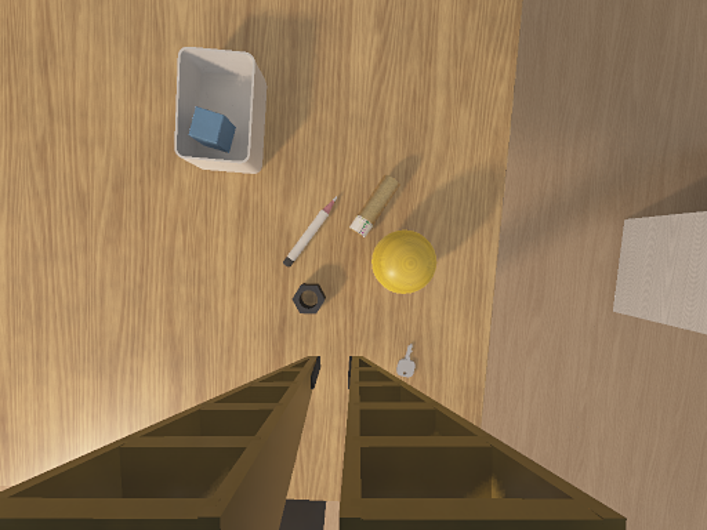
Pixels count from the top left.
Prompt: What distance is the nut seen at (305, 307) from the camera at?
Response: 30.7 cm

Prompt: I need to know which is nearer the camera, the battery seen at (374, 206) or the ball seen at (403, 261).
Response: the ball

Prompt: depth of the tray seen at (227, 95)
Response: 29.9 cm

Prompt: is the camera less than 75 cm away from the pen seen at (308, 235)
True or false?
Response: true

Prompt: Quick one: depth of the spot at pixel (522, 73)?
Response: 103.4 cm

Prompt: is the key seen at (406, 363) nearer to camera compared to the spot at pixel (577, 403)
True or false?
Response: true

